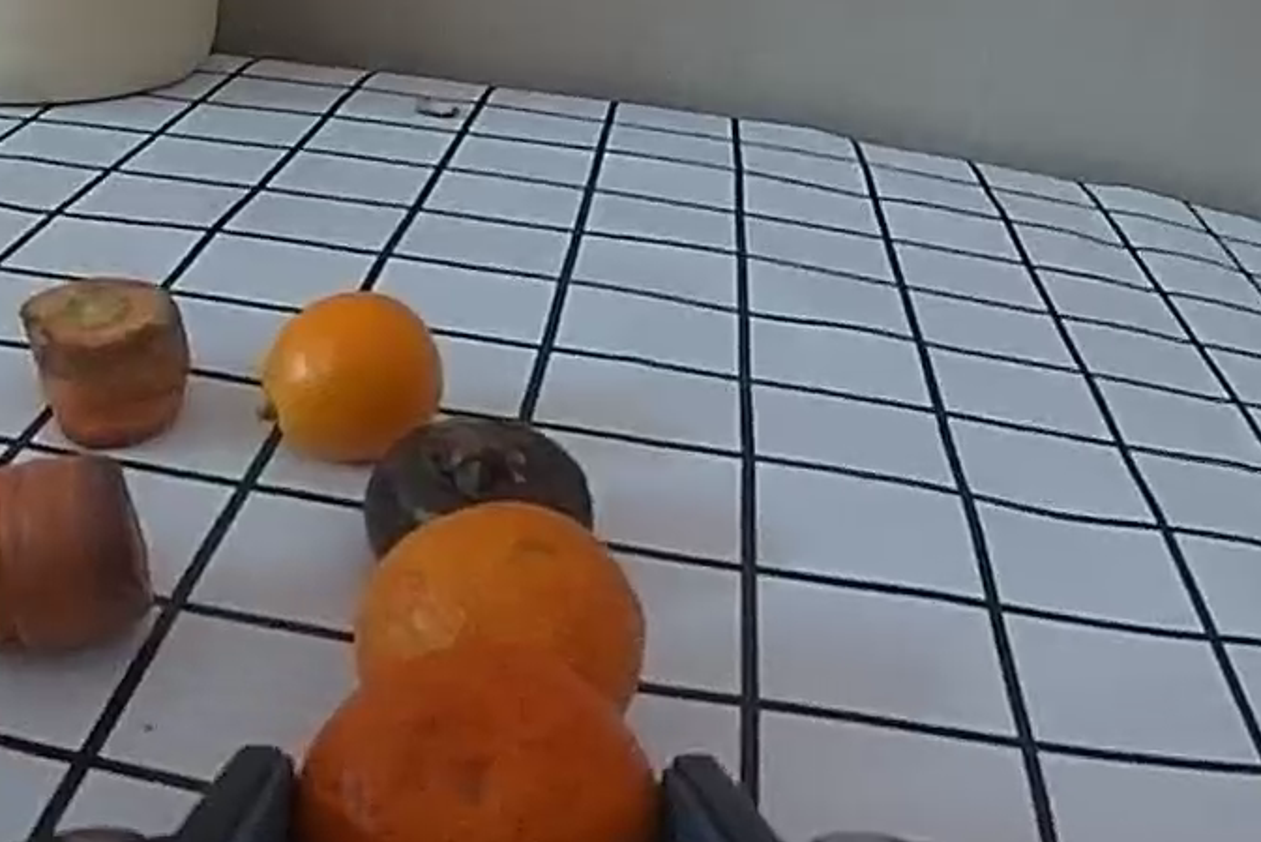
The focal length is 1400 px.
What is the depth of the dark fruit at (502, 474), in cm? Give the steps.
Real size ≈ 3.7 cm
Edges: (366, 492), (578, 465)
Size in pixels = √((578 - 366)² + (492 - 465)²) = 214 px
Depth = focal length · real size / size in pixels = 1400 · 3.7 / 214 = 24.2 cm
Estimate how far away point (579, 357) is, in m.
0.329
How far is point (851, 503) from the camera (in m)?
0.283
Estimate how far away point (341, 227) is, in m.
0.387
